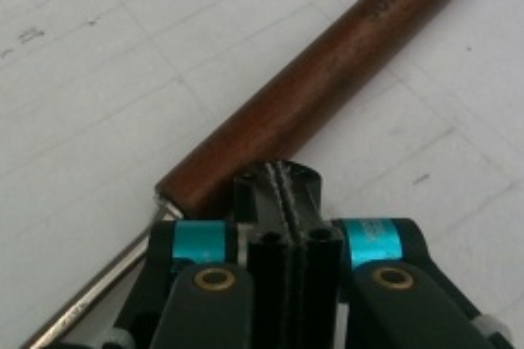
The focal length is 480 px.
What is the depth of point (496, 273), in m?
0.098
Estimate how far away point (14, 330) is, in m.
0.105
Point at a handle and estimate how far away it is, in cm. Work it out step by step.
Position in the image: (298, 103)
Edges: (315, 42), (357, 89)
Apparent size = √((357 − 315)² + (89 − 42)²) = 63 px
Real size ≈ 1.6 cm
Depth = focal length × real size / apparent size = 480 × 1.6 / 63 = 12.2 cm
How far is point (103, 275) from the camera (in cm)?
10.8
